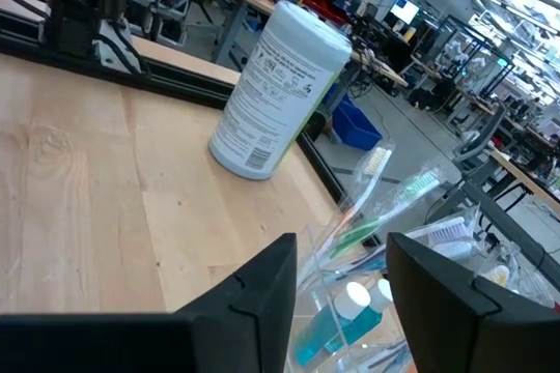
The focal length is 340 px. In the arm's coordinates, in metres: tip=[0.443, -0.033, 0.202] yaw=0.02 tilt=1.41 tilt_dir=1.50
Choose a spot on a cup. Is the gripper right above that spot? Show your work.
Cup: pixel (333, 319)
Spot straight below the gripper: below the picture
Offset right in the picture: about 0.083 m
Offset up in the picture: about 0.091 m
Picture right, in the arm's axes = (cos(yaw), sin(yaw)) = (cos(0.02), sin(0.02)) = (1.000, 0.020)
Picture up, in the arm's axes = (-sin(yaw), cos(yaw)) = (-0.020, 1.000)
Move = offset right * picture right + offset up * picture up = 0.083 * (1.000, 0.020) + 0.091 * (-0.020, 1.000) = (0.081, 0.093) m
New position = tip + move = (0.443, -0.033) + (0.081, 0.093) = (0.524, 0.060) m
Distance to move = sqrt(0.081^2 + 0.093^2) = 0.123 m
Lined up (within 0.02 m)? 0.123 >= 0.02, so no
